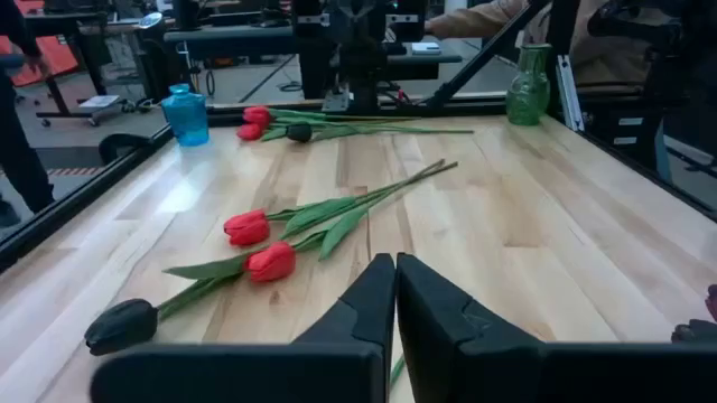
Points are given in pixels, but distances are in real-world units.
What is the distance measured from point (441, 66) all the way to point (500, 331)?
3.552 ft

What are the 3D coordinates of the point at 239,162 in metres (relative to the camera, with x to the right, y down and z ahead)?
(-0.193, -0.066, 0.570)

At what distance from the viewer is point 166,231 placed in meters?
0.408

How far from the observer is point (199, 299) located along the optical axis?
0.313 metres

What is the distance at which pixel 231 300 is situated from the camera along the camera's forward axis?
311 millimetres

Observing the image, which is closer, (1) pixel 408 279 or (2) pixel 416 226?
(1) pixel 408 279

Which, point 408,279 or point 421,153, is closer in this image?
point 408,279

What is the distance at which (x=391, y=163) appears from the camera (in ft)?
1.781

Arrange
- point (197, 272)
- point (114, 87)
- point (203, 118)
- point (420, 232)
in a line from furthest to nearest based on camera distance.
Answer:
point (114, 87)
point (203, 118)
point (420, 232)
point (197, 272)

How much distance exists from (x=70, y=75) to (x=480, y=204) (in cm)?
520.1

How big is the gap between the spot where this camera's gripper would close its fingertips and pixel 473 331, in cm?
4.9

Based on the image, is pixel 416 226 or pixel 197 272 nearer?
pixel 197 272

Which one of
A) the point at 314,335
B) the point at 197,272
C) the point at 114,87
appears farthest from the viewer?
the point at 114,87

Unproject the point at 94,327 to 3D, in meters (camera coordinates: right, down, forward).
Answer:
(-0.188, 0.087, 0.253)

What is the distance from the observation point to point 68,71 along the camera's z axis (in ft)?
12.686

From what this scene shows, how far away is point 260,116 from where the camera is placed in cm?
65.3

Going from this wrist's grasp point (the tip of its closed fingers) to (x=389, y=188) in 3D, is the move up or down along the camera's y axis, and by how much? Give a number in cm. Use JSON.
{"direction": "up", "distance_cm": 4.0}

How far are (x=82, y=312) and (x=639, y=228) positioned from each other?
538mm

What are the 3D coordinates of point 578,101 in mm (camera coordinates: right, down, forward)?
(394, -188, 653)

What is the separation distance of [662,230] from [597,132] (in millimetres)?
431

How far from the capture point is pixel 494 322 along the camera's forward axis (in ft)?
0.210

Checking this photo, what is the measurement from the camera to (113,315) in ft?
0.856

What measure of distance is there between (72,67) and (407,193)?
4.911 m

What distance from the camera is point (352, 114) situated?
2.379 ft

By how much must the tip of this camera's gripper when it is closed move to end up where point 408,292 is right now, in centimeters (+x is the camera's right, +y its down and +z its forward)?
(0.1, 0.1, -2.5)

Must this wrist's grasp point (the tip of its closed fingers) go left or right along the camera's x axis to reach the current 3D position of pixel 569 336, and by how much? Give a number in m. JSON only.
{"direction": "right", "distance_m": 0.144}

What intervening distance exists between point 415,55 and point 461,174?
2.044 feet
